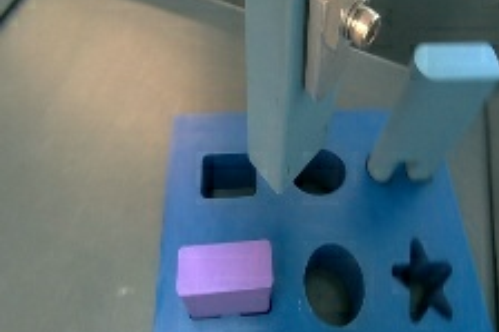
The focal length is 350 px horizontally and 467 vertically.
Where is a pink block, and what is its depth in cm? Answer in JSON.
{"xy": [223, 279], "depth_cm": 19.2}
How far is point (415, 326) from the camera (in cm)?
23.6
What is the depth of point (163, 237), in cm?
25.1
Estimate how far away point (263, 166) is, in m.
0.18
